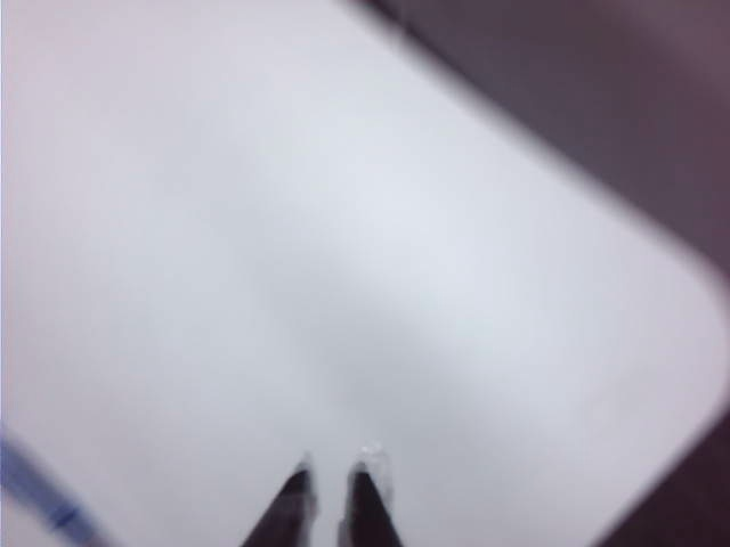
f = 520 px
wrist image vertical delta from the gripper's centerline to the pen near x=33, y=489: 12.3 centimetres down
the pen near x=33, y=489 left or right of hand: Left
